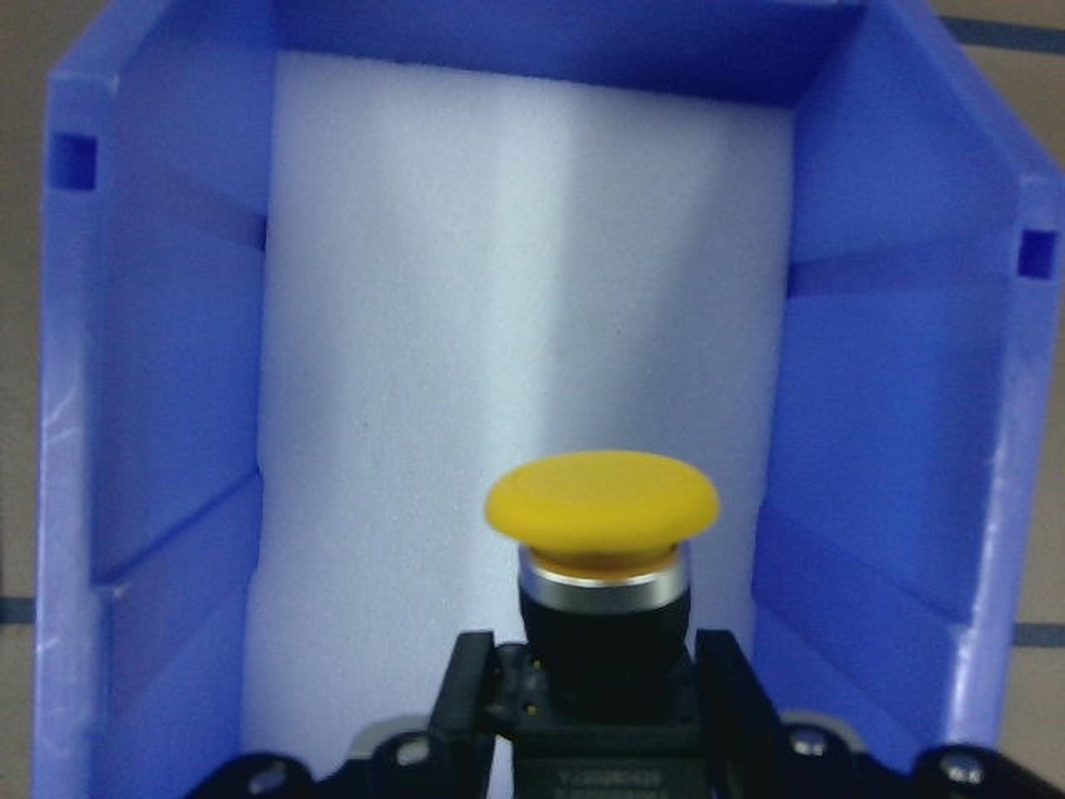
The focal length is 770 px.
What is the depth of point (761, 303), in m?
0.27
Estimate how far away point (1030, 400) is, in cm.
16.2
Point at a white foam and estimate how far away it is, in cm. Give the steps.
Pixel: (520, 267)
Endpoints: (262, 411), (765, 439)
Apparent span = sqrt((765 - 262)^2 + (439 - 411)^2) = 504 px
True span ≈ 17.0 cm
Distance from the camera = focal length * true span / apparent span = 770 * 17.0 / 504 = 26.0 cm
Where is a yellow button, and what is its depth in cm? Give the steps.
Pixel: (611, 500)
Endpoints: (486, 503), (719, 503)
Apparent span = 719 - 486 = 233 px
True span ≈ 4.2 cm
Distance from the camera = focal length * true span / apparent span = 770 * 4.2 / 233 = 13.9 cm
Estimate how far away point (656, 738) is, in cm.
11.6
